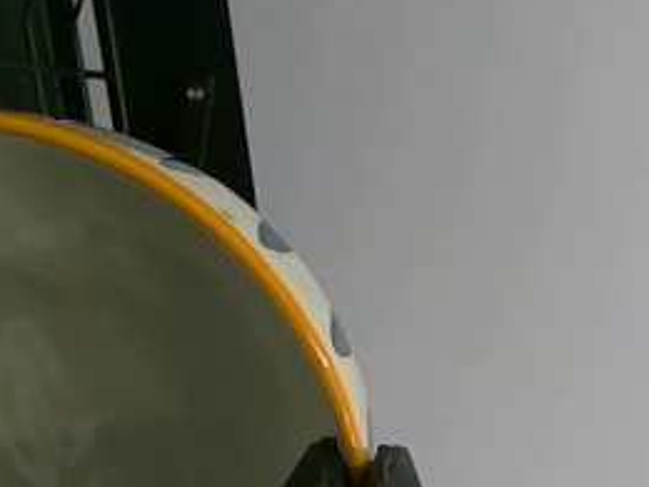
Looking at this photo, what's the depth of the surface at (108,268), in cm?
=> 16.5 cm
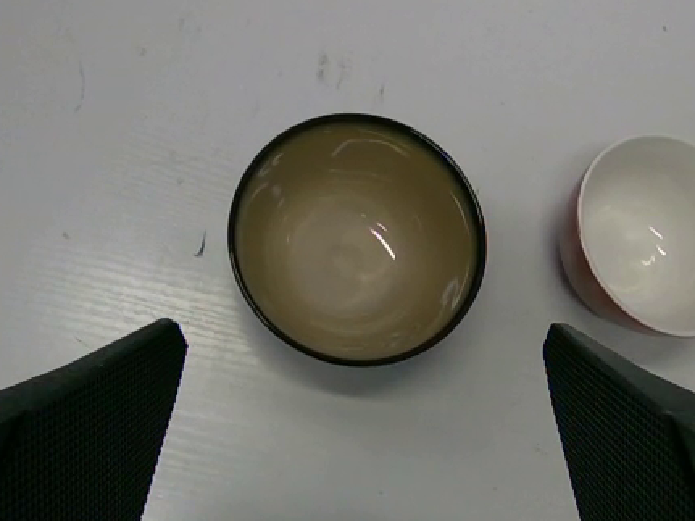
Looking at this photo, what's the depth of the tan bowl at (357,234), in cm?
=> 34.8 cm
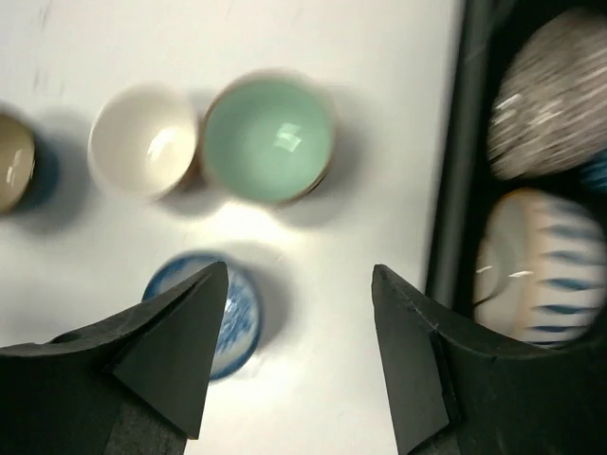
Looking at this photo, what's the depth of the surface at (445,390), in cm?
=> 6.5 cm
